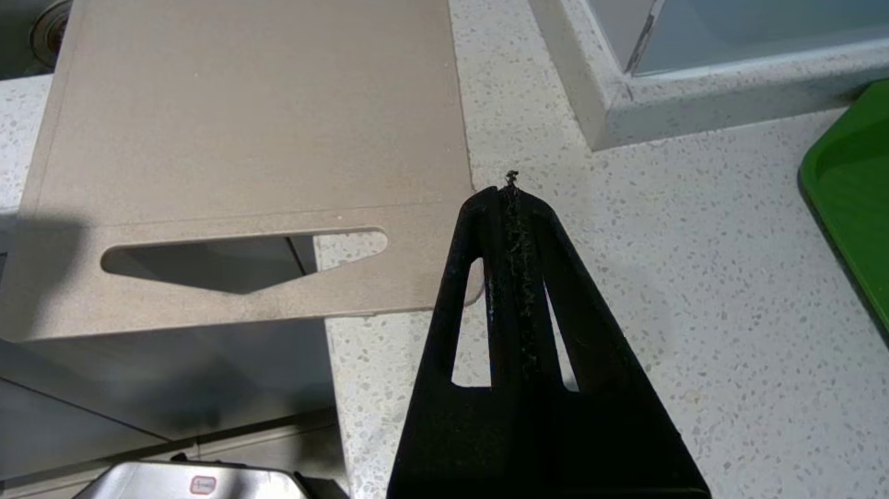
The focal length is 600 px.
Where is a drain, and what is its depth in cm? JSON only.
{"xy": [47, 31], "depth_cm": 65.6}
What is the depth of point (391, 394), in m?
0.288
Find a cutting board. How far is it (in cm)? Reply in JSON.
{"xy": [256, 117], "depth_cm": 35.5}
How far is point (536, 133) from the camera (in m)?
0.360
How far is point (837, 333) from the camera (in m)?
0.312
